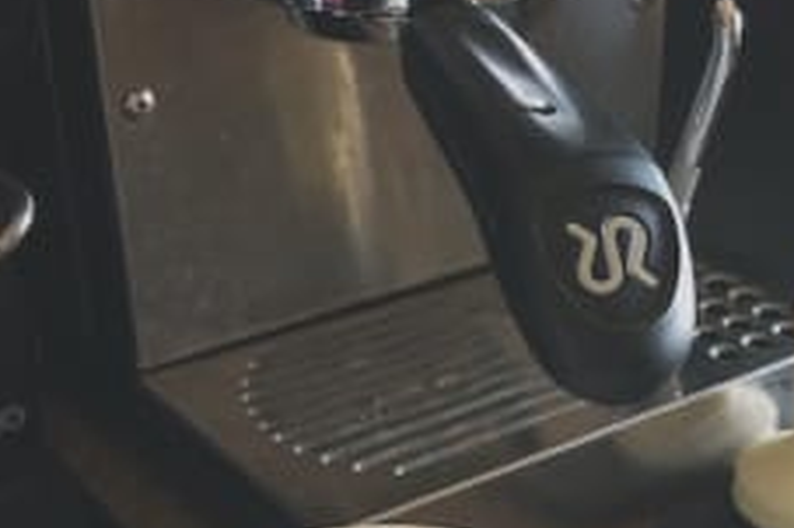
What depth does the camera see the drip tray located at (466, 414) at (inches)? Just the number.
24.8
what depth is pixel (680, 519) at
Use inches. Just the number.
24.5
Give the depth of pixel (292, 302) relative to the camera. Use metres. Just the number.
0.674
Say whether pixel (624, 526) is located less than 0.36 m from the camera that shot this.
nope
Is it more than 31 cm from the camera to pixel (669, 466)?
yep
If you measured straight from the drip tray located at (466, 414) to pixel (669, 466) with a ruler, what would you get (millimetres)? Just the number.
55
